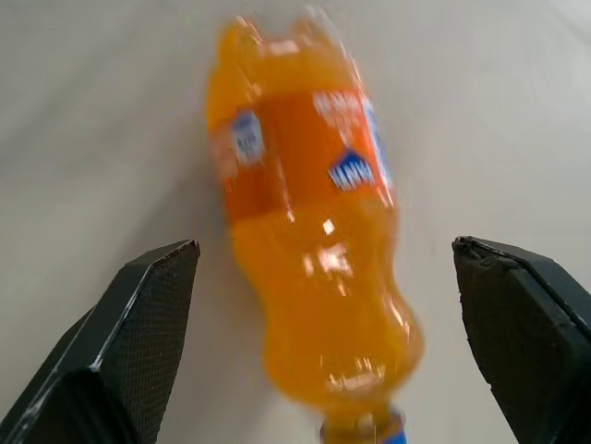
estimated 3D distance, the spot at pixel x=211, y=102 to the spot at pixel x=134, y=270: 6.9 cm
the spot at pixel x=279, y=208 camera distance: 10.9 cm
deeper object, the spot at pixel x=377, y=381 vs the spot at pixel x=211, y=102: the spot at pixel x=211, y=102
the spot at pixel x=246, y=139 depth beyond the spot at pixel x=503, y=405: 3.7 cm
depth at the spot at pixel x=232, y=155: 11.5 cm
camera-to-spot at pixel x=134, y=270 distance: 7.2 cm
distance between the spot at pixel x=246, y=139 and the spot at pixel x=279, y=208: 2.4 cm
